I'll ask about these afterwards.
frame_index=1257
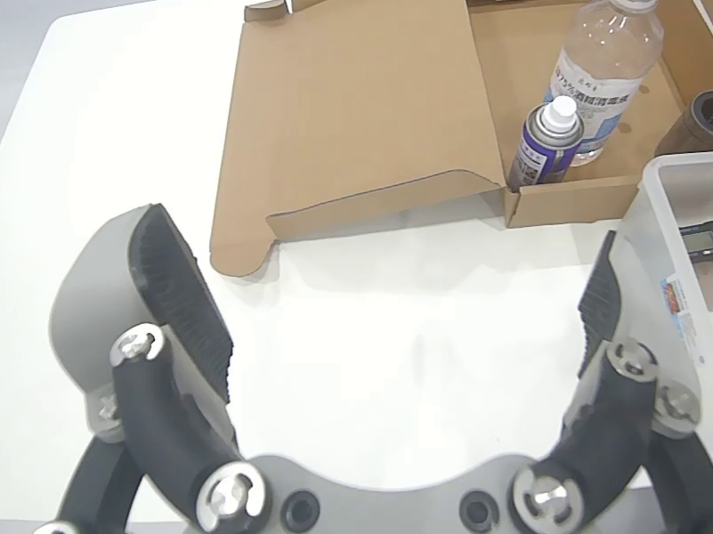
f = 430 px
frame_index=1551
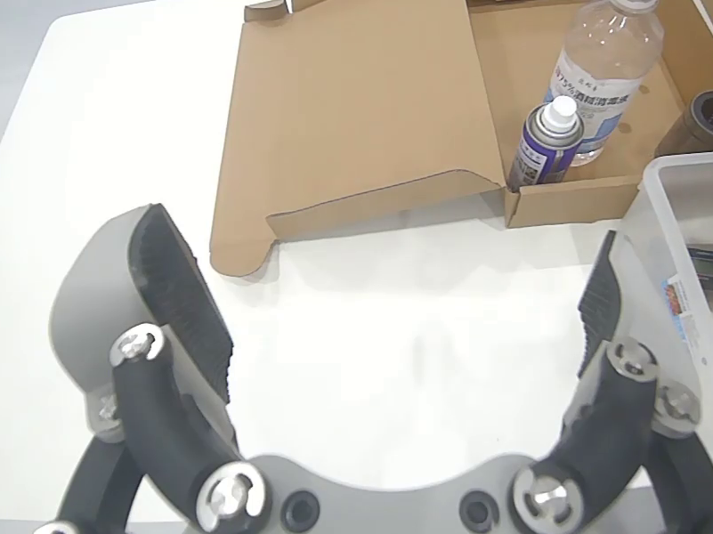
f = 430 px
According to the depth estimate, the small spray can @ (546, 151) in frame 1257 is 31.7cm from the camera.
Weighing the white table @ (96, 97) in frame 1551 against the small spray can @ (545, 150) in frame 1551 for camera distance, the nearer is the small spray can.
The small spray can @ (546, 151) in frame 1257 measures 4.2cm across.
